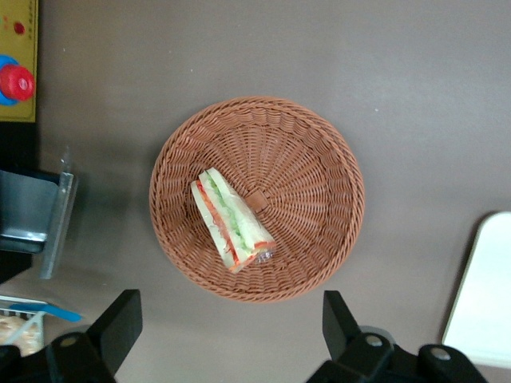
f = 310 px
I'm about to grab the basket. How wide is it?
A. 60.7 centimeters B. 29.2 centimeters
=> B
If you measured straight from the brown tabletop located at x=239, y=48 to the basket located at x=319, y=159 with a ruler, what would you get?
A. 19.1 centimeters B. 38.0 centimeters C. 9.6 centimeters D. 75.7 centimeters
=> A
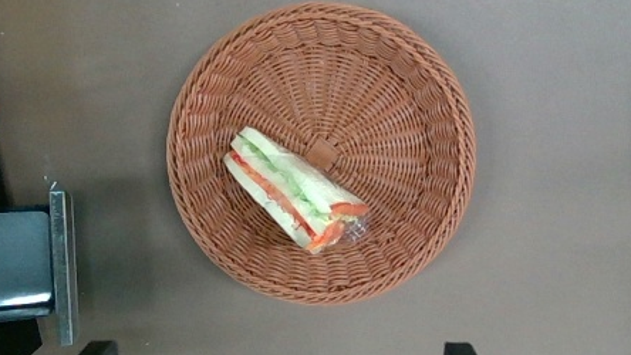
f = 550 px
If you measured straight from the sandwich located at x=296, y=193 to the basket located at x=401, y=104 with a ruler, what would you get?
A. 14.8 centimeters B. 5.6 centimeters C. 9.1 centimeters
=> A
